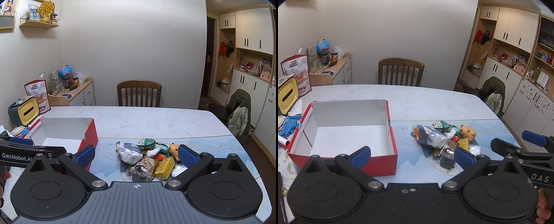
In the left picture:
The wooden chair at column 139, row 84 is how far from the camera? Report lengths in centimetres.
Approx. 124.4 cm

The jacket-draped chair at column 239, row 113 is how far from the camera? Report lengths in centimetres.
Approx. 110.1 cm

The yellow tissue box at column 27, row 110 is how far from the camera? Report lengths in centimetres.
Approx. 55.4 cm

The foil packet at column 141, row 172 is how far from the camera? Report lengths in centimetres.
Approx. 33.9 cm

